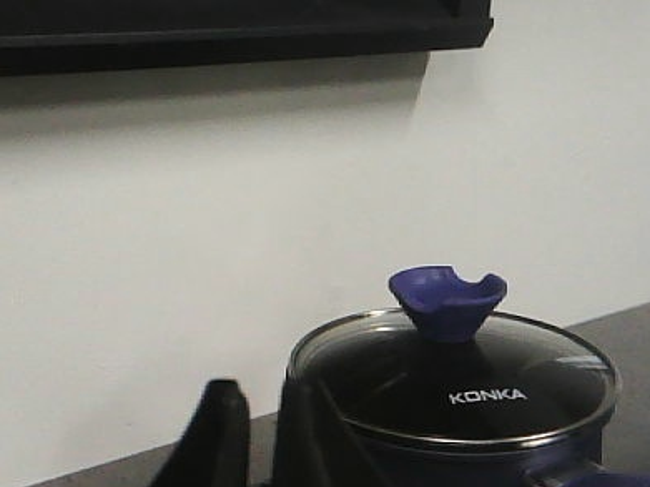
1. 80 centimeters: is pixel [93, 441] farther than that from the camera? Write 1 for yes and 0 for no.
0
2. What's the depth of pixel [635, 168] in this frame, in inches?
34.8 inches.
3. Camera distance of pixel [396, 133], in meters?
0.703 meters.
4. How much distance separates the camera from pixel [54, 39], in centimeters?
46.5 centimeters.
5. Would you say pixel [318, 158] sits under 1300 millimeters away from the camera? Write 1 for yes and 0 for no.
1
